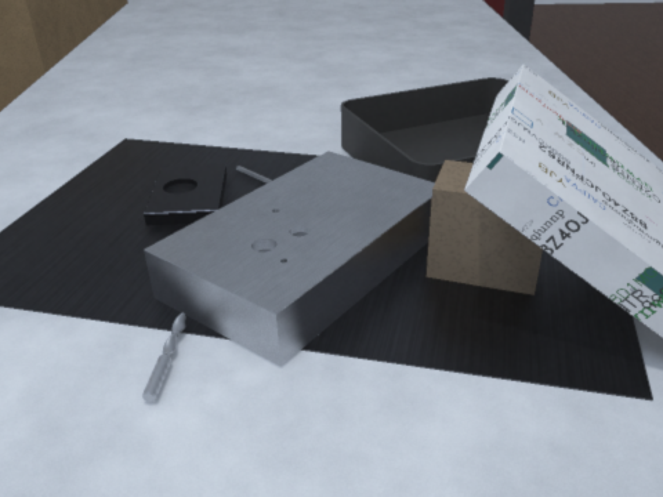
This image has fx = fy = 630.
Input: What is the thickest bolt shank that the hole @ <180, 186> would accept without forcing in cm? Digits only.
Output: 2.7
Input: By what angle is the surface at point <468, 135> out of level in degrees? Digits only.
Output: 0
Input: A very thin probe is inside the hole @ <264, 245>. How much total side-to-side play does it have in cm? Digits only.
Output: 1.5
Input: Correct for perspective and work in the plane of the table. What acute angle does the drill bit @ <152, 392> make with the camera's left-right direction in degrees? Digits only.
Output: 86
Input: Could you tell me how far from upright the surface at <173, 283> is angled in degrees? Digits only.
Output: 0
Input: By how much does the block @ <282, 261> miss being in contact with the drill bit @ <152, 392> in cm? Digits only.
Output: 0.4
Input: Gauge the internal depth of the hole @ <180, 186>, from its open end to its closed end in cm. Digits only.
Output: 0.4
